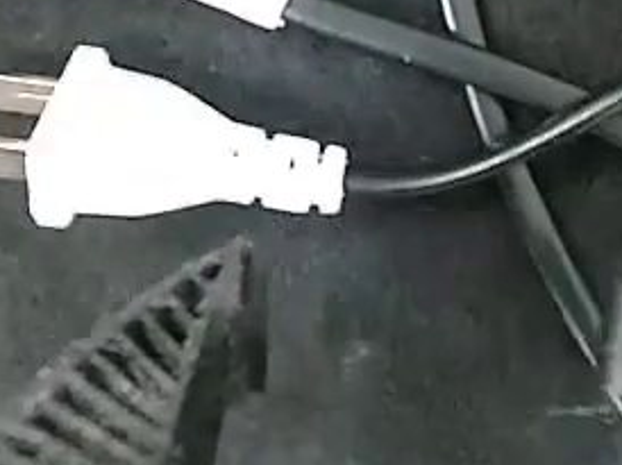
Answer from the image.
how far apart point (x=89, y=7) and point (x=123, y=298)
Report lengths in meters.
0.041
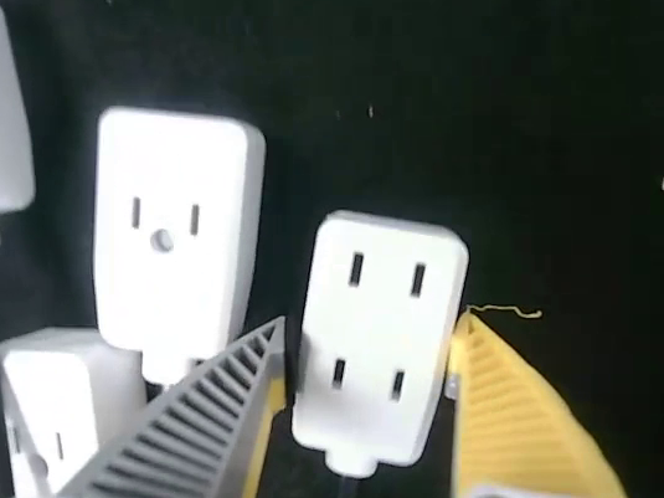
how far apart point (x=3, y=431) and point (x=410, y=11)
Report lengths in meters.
0.117
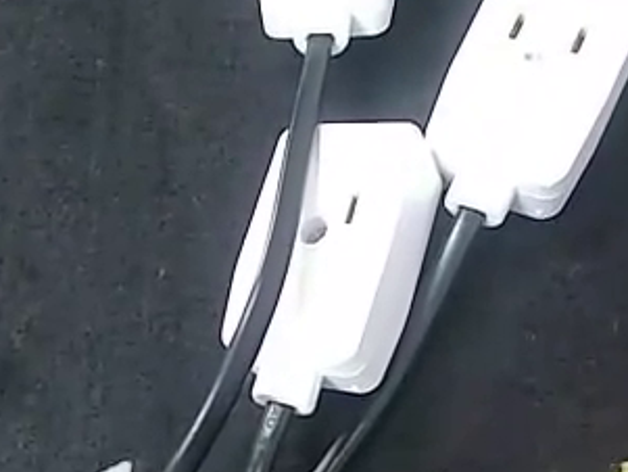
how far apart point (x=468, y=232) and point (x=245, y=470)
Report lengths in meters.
0.060
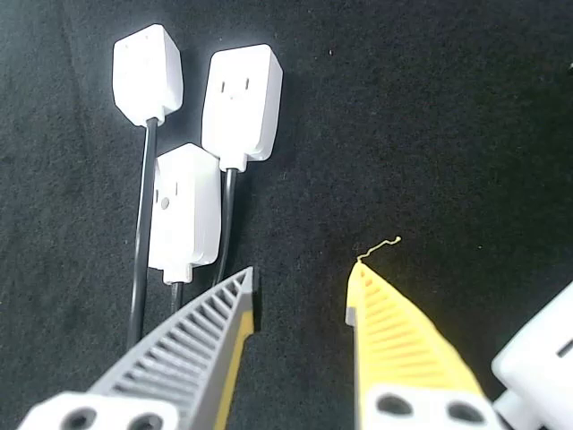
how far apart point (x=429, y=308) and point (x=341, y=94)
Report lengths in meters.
0.096
